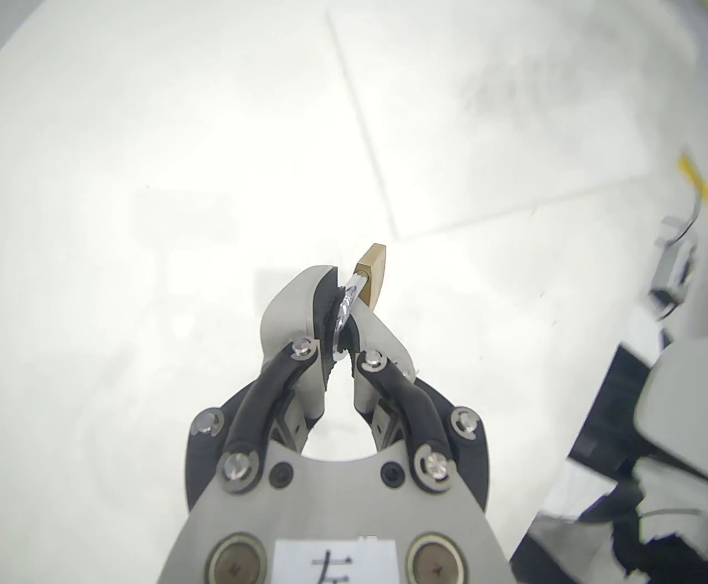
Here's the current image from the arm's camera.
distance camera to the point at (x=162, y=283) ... 0.183 m
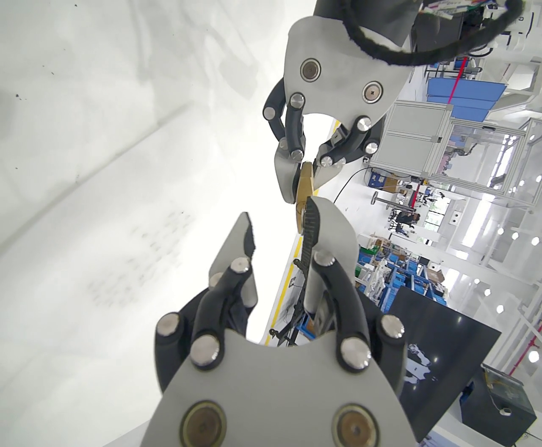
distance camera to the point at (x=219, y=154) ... 0.286 m
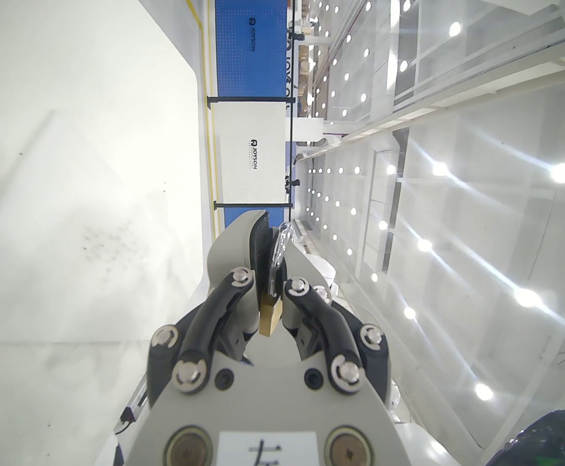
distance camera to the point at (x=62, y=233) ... 0.197 m
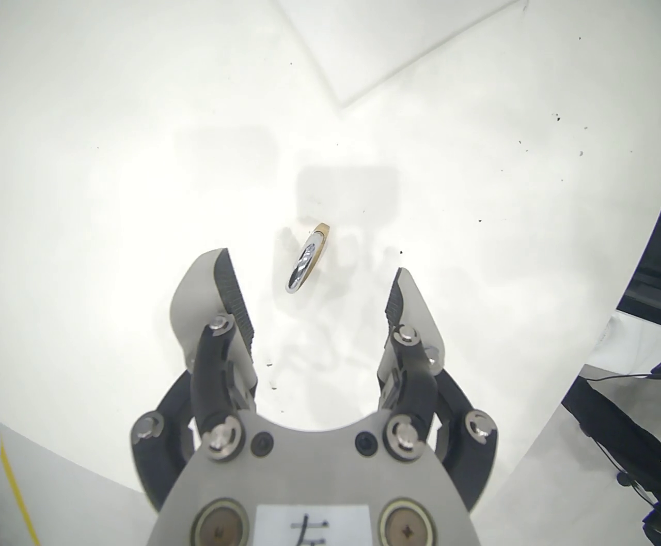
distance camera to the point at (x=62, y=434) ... 0.260 m
